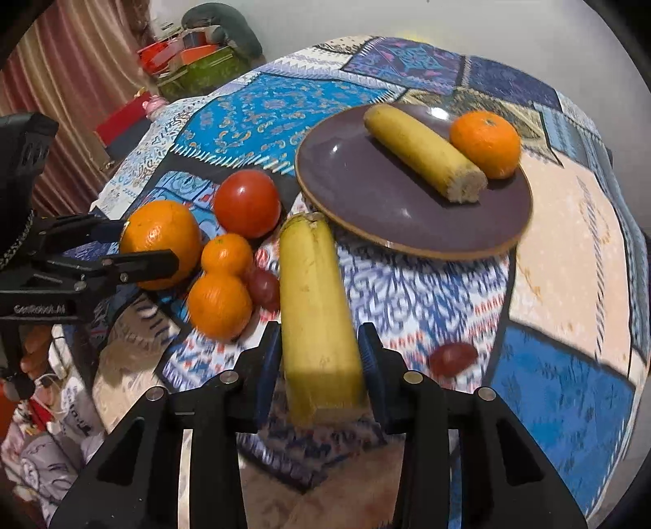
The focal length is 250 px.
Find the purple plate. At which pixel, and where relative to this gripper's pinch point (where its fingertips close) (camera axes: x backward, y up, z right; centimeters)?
(366, 191), offset (-4.4, 9.2, 3.4)

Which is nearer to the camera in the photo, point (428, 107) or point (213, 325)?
point (213, 325)

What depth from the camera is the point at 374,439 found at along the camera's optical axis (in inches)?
3.90

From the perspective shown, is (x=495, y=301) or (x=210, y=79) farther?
(x=210, y=79)

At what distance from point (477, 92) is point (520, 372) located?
42.7cm

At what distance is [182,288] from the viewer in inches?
6.30

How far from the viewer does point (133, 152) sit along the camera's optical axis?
0.289 m

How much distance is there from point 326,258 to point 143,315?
137mm

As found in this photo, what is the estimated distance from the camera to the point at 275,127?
0.784 ft

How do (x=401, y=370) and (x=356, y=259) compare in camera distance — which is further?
(x=356, y=259)

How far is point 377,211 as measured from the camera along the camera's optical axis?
16.2 cm

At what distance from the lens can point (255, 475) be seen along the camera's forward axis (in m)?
0.093

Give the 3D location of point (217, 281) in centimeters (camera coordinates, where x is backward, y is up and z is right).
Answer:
(-12.6, -0.6, -5.3)

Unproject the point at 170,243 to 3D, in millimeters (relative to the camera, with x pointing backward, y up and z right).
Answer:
(-139, 16, -94)

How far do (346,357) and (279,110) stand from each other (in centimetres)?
30.0

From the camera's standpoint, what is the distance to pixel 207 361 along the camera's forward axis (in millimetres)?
129

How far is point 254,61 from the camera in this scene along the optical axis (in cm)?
113.4

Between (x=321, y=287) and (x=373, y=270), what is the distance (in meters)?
0.044
